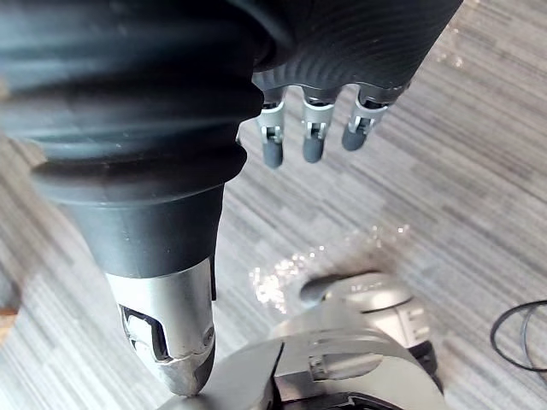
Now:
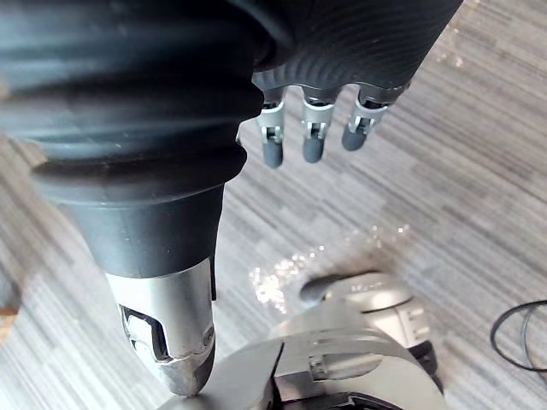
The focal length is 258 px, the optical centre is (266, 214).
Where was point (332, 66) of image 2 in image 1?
on the gripper
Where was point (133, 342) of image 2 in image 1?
on the gripper
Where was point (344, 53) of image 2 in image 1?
on the gripper
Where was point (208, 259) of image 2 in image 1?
on the gripper
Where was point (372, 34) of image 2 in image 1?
on the gripper
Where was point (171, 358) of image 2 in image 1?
on the gripper
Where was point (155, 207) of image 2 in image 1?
on the gripper
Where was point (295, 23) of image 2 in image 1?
on the gripper
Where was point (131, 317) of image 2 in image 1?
on the gripper
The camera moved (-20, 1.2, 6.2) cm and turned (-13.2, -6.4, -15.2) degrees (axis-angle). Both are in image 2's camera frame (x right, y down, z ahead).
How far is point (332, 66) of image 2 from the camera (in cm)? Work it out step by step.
Match in image 1: it moves with the camera, so can't triangulate
Depth ≈ 10.0 cm
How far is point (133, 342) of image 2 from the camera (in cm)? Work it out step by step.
Match in image 1: it moves with the camera, so can't triangulate
Depth ≈ 7.0 cm
